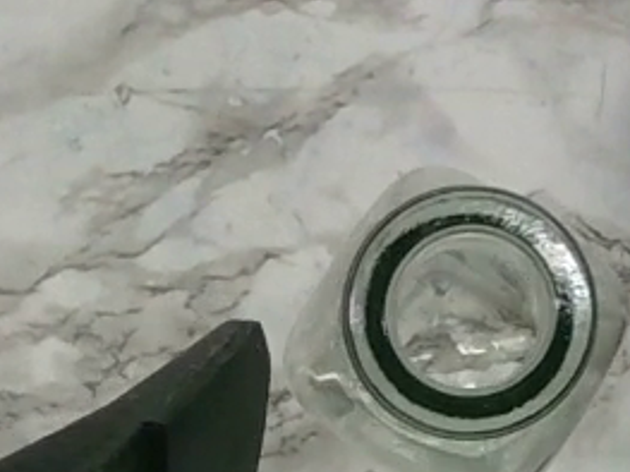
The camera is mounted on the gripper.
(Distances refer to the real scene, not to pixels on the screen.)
The distance of the spot at pixel 152,156 from the spot at pixel 566,49 is about 15.8 cm.
From where the picture was taken, the spot at pixel 247,125 is about 39.2 cm away.
In camera coordinates, the spot at pixel 152,156 has a depth of 39.4 cm.
Measured point to point, the spot at pixel 235,109 and the spot at pixel 504,10 are 10.7 cm apart.
From the viewpoint of this photo, the spot at pixel 566,49 is 38.1 cm away.
